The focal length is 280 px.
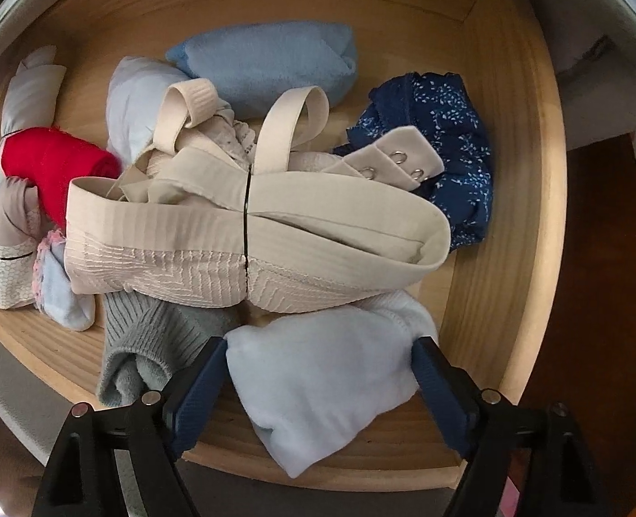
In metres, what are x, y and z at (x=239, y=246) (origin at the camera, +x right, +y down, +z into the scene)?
(-0.045, -0.007, 0.156)

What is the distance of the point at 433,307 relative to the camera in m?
0.250

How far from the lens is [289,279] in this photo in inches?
6.31

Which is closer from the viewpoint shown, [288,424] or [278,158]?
[288,424]

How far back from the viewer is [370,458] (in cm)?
17.3

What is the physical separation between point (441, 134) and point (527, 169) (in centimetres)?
7.4

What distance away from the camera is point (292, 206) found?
0.140m

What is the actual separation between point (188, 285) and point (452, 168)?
0.619 feet

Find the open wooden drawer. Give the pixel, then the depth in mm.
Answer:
[498,213], 180 mm

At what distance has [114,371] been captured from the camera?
15.8cm

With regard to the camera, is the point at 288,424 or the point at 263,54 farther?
the point at 263,54

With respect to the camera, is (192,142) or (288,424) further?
(192,142)

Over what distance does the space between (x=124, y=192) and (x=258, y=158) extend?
3.49 inches

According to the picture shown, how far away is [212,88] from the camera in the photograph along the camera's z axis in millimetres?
138

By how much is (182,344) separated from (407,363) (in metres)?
0.190

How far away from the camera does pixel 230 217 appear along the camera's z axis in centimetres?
14.9

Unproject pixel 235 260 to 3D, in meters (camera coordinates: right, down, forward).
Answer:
(-0.049, 0.001, 0.157)

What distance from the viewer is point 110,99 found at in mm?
187
